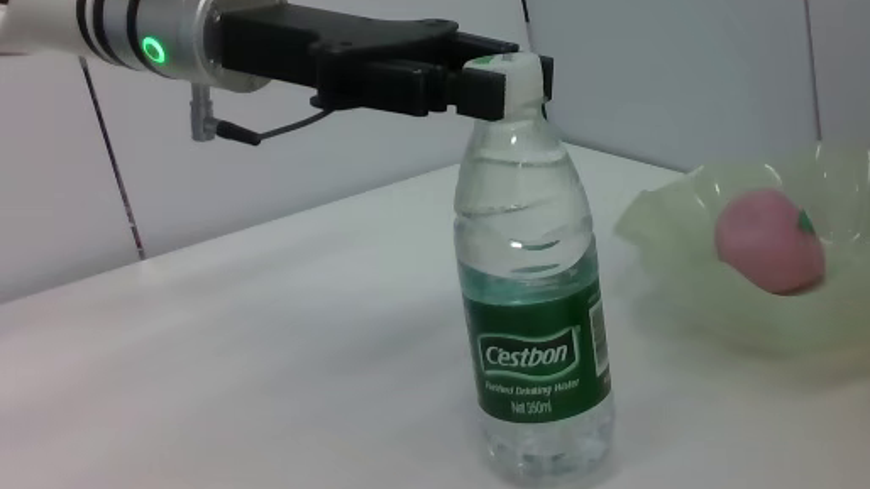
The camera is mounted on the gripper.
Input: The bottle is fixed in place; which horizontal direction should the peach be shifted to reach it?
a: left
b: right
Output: a
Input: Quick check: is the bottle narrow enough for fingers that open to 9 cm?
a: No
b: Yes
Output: b
